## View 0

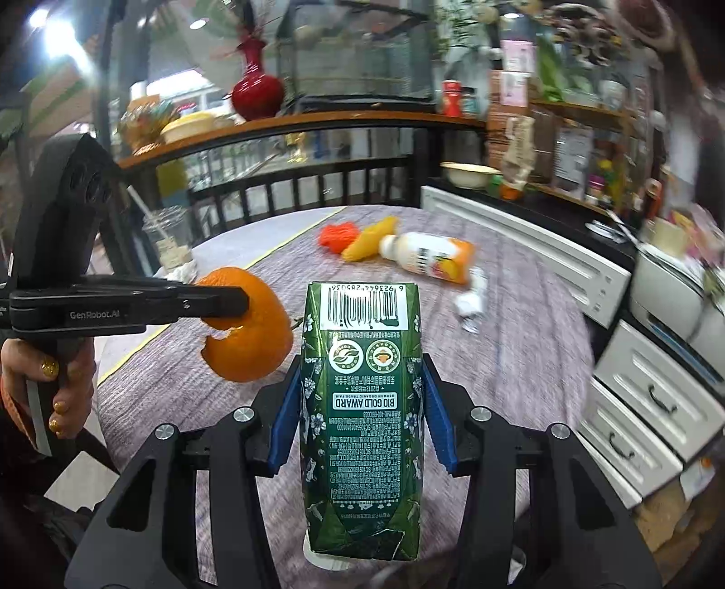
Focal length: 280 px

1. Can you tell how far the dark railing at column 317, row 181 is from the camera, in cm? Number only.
143.0
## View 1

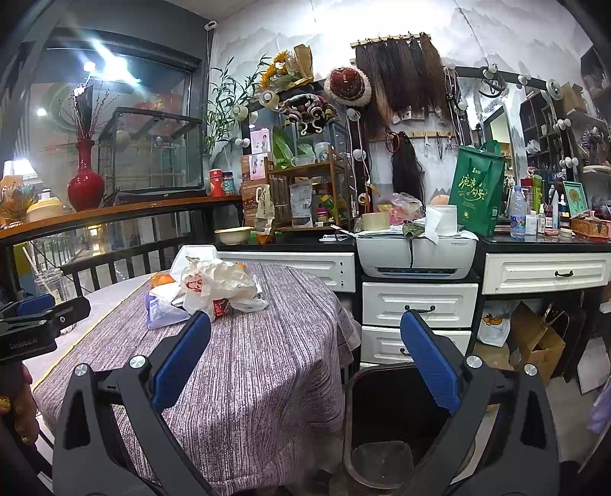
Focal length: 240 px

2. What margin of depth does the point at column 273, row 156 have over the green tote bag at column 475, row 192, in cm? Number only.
44.6
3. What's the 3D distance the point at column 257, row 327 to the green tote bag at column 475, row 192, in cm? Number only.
82.0
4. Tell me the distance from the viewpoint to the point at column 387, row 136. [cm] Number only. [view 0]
147.0
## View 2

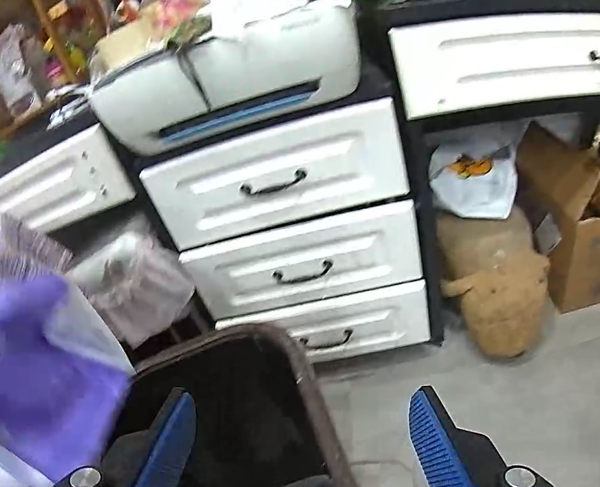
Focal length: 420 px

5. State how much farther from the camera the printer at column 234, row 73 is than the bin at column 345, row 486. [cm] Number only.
31.4
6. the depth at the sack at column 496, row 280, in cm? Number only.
78.3
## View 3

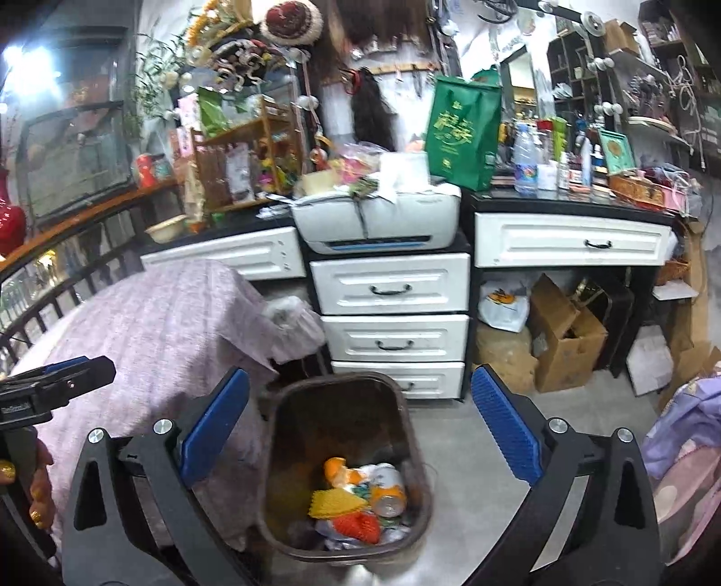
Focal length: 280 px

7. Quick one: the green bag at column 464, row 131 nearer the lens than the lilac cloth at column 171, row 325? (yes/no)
no
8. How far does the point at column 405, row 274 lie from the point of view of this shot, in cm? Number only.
73.8
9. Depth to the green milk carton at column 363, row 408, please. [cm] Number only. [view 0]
9.1
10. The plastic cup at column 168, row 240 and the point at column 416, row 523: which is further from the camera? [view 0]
plastic cup at column 168, row 240
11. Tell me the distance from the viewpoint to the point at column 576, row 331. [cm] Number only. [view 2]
83.2
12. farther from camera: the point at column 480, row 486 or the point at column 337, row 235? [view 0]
point at column 337, row 235
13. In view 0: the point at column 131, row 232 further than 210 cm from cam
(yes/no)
no
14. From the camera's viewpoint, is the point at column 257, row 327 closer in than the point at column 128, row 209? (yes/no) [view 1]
yes
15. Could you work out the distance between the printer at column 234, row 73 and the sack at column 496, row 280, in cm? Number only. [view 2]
61.4
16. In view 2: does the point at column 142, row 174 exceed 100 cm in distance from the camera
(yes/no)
no
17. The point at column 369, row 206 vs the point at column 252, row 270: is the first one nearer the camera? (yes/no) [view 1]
no
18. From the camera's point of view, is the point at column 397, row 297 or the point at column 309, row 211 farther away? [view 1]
point at column 309, row 211
